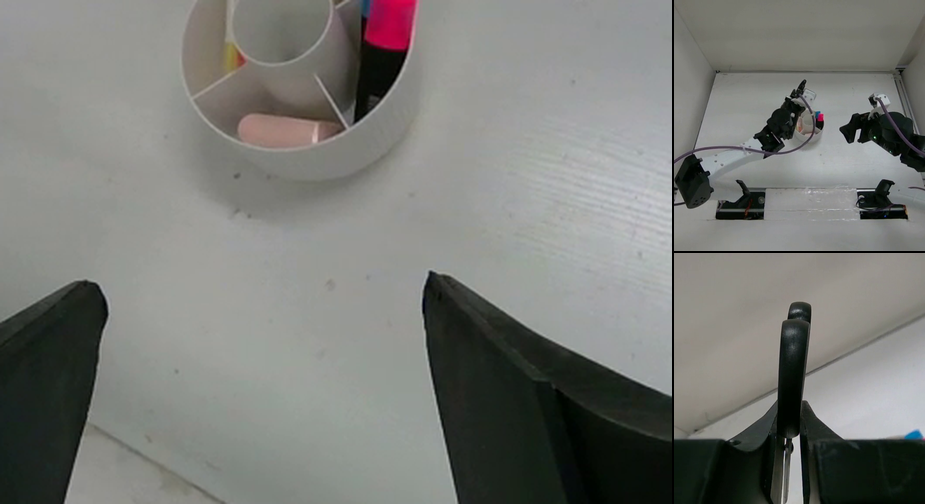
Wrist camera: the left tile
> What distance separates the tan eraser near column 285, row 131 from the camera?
42.9 cm
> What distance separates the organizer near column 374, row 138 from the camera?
41.7 cm
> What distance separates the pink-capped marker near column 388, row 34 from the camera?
38.9 cm
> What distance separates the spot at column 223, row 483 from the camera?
46.4 cm
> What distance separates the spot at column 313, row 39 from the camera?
41.5 cm
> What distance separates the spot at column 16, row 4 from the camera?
57.8 cm
